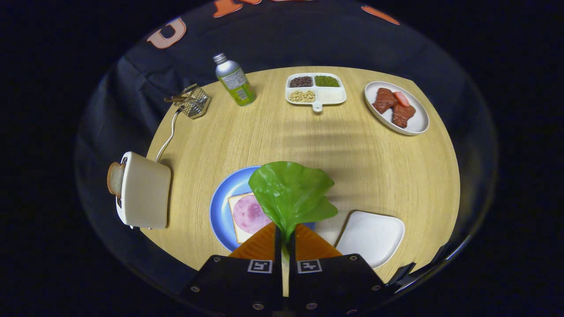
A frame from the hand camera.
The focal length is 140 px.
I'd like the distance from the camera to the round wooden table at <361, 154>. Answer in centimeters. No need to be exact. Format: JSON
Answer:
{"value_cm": 27}
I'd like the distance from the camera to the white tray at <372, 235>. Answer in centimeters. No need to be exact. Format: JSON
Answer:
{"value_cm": 20}
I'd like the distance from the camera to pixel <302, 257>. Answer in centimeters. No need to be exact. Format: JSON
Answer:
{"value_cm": 8}
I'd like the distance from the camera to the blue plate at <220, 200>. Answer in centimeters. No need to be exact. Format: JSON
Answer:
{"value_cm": 27}
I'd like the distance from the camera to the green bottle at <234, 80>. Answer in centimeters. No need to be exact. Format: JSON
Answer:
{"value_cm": 28}
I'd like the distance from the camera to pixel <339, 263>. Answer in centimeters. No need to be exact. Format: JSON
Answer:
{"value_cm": 6}
